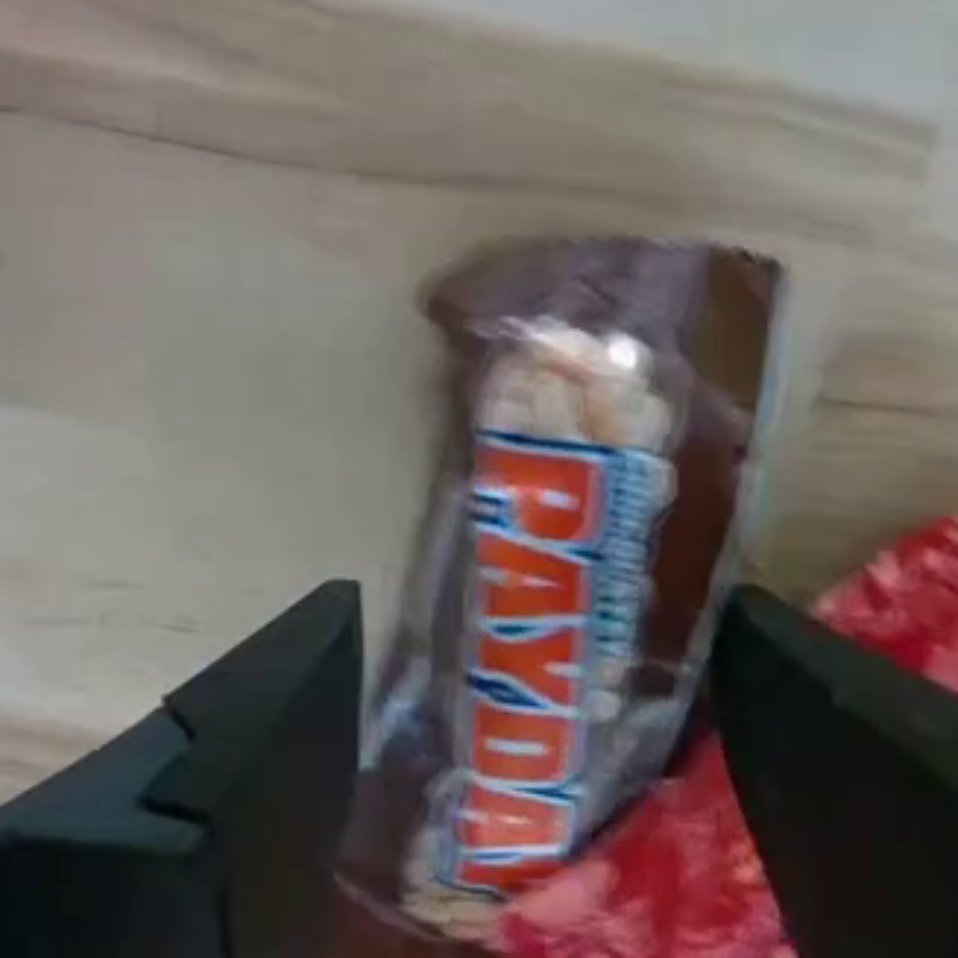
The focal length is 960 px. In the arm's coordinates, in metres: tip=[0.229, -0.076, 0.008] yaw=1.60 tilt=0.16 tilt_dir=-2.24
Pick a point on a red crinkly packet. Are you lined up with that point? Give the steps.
Red crinkly packet: at (645, 930)
Going straight down, the gripper lands at: (562, 637)
Error right in the picture ≈ 0.011 m
Error up in the picture ≈ -0.039 m
Picture right, in the arm's axes = (cos(yaw), sin(yaw)) = (cos(1.60), sin(1.60)) = (-0.029, 1.000)
Picture up, in the arm's axes = (-sin(yaw), cos(yaw)) = (-1.000, -0.029)
Move = error right × picture right + error up × picture up = 0.011 × (-0.029, 1.000) + (-0.039) × (-1.000, -0.029) = (0.039, 0.012) m
Target = tip + move = (0.229, -0.076) + (0.039, 0.012) = (0.268, -0.064) m
Length of the move = √(0.039² + 0.012²) = 0.041 m
Lined up (within 0.02 m)? 0.041 ≥ 0.02, so no
